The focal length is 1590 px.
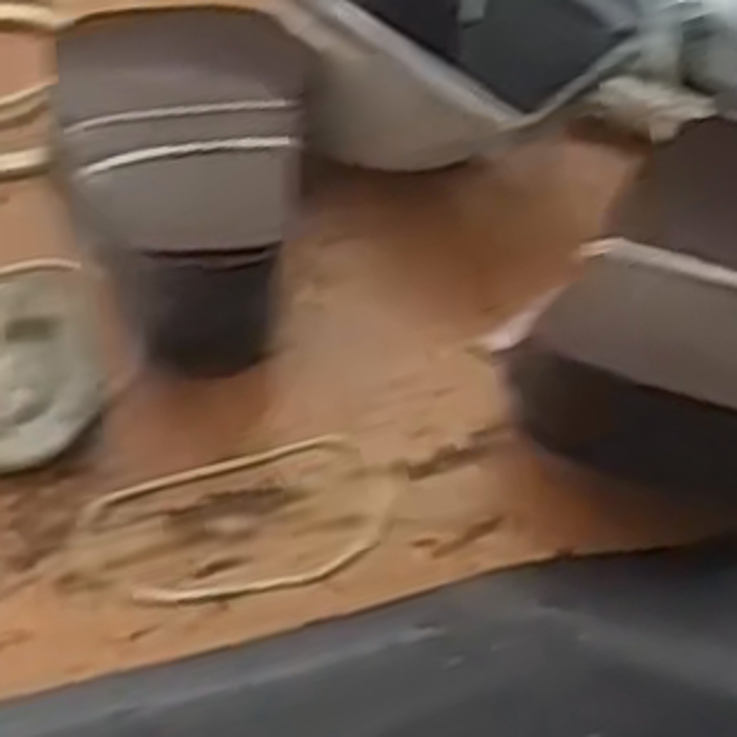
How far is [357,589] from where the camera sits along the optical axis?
49.8 cm

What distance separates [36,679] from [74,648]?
15mm

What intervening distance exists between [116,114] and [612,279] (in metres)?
0.181

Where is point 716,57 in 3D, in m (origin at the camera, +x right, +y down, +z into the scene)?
(0.133, -0.119, 0.613)

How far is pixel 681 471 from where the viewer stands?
0.498m

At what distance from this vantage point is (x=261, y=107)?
541mm

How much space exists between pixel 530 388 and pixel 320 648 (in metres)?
0.112

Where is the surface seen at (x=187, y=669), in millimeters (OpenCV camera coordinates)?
(-53, 89, 468)

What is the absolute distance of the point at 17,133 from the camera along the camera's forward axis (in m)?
0.612

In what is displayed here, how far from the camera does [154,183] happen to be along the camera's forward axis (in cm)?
52.3

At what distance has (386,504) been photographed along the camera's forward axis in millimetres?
516

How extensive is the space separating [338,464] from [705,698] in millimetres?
137

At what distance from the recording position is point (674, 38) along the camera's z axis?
2.020ft

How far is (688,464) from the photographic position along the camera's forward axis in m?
0.496

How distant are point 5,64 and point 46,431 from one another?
0.637ft

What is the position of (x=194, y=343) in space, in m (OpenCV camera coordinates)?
(-0.059, -0.008, 0.535)

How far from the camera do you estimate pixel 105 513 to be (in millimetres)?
506

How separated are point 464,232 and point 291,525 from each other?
0.145 m
